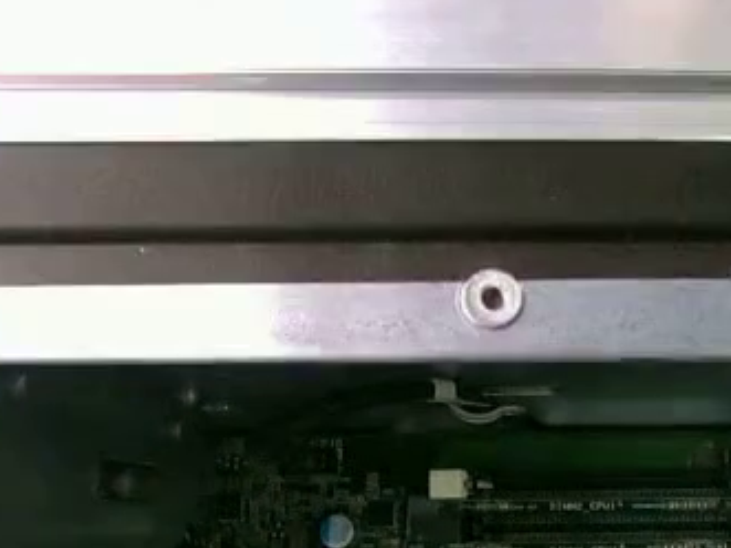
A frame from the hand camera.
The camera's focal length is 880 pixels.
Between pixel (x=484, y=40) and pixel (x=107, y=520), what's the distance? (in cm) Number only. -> 18
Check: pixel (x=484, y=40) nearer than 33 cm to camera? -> Yes.
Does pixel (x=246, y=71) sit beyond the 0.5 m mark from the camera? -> No.
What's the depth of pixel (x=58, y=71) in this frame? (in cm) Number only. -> 27
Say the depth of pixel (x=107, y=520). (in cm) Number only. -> 14
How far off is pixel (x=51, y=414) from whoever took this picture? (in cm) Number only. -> 12
